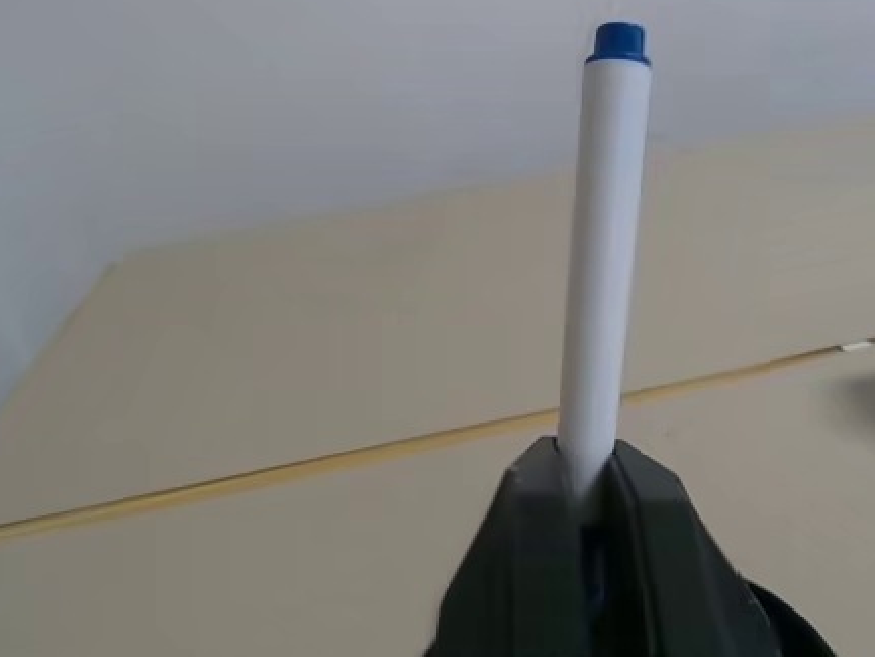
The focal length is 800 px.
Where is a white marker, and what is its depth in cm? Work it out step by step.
Location: (595, 263)
Edges: (579, 502), (621, 23)
Size in pixels = sqrt((621 - 579)^2 + (502 - 23)^2) = 481 px
True size: about 6.8 cm
Distance = focal length * true size / size in pixels = 800 * 6.8 / 481 = 11.3 cm
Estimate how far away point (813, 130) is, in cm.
95.2
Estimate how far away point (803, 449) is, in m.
0.408
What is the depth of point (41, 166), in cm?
105.8
